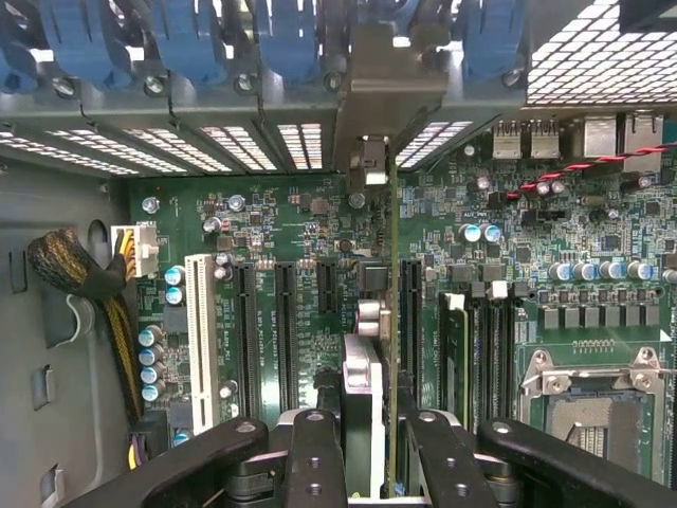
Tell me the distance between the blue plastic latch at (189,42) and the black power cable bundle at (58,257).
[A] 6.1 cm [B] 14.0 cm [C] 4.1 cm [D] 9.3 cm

D

